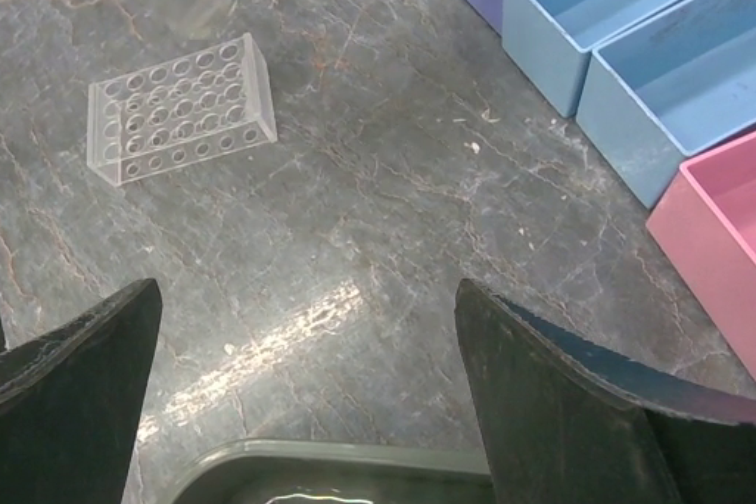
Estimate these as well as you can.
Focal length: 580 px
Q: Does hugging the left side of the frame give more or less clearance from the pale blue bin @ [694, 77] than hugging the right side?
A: more
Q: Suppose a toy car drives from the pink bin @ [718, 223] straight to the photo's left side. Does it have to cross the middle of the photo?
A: yes
